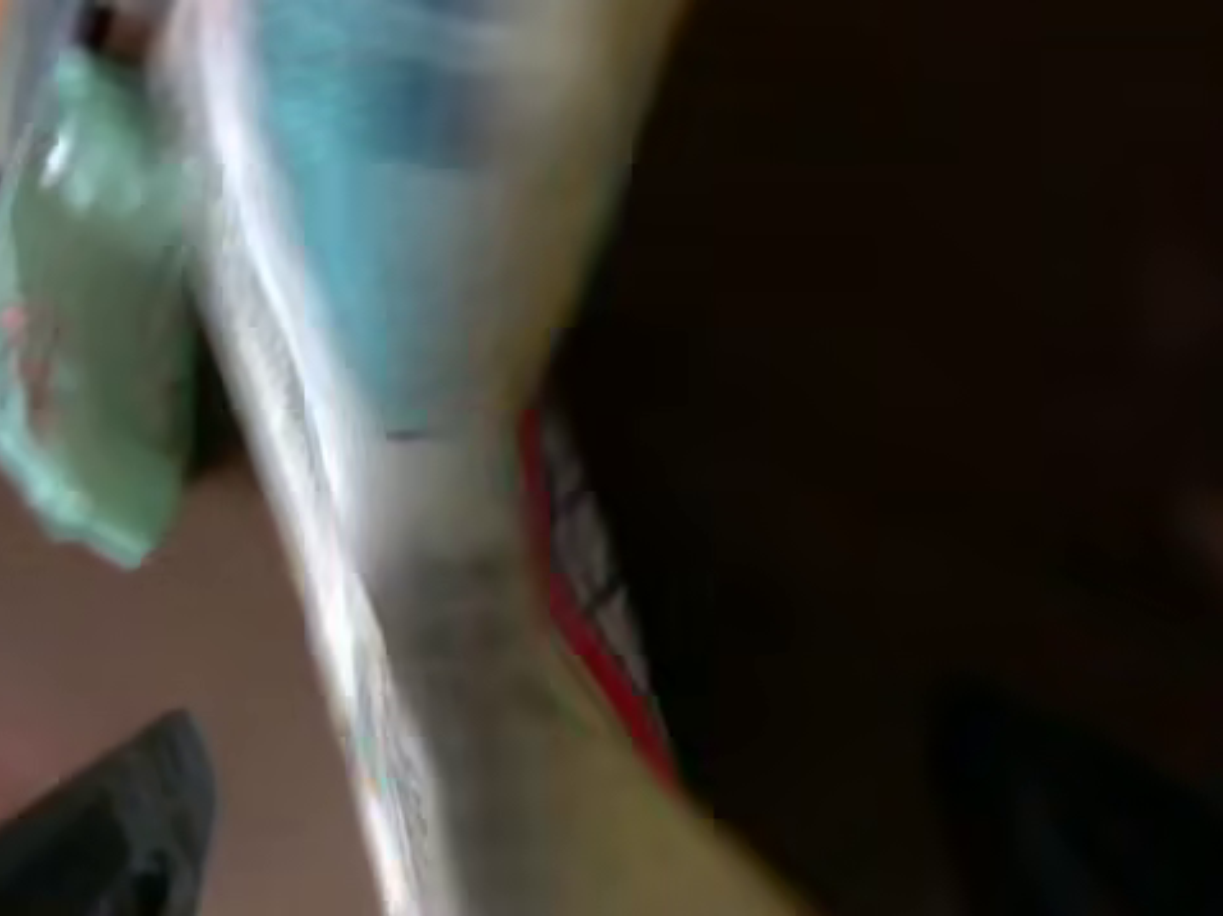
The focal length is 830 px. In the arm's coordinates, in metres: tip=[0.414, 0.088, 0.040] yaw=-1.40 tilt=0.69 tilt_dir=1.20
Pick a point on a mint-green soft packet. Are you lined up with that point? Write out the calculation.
Mint-green soft packet: pixel (80, 323)
Going straight down, the gripper lands at: (720, 646)
Error right in the image: about -0.139 m
Error up in the image: about 0.055 m
Image right, in the arm's axes = (cos(yaw), sin(yaw)) = (cos(-1.40), sin(-1.40)) = (0.170, -0.985)
Image up, in the arm's axes = (-sin(yaw), cos(yaw)) = (0.985, 0.170)
Move = error right * image right + error up * image up = -0.139 * (0.170, -0.985) + 0.055 * (0.985, 0.170) = (0.031, 0.146) m
New position = tip + move = (0.414, 0.088) + (0.031, 0.146) = (0.445, 0.234) m
Distance to move = sqrt(0.031^2 + 0.146^2) = 0.149 m
Lined up (within 0.02 m)? 0.149 >= 0.02, so no
